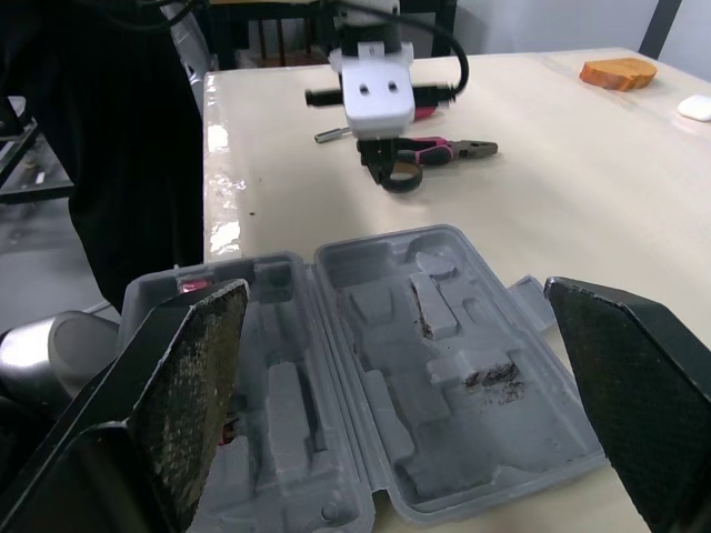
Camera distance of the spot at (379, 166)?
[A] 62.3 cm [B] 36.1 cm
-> B
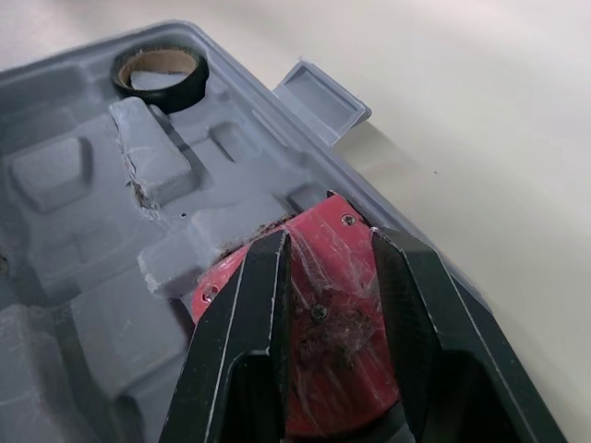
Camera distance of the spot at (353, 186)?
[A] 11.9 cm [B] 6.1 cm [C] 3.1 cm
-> A
